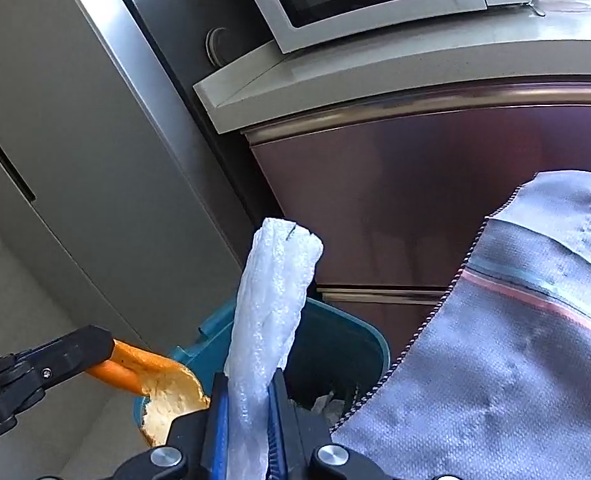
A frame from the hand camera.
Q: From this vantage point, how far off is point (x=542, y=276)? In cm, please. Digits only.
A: 18.0
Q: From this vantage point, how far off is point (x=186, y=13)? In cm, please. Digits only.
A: 53.4
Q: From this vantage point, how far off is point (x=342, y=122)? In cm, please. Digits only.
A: 47.8
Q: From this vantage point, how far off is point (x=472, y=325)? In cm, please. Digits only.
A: 19.0
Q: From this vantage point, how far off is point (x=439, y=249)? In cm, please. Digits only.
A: 54.7
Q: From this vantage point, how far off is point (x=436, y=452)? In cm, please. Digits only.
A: 14.4
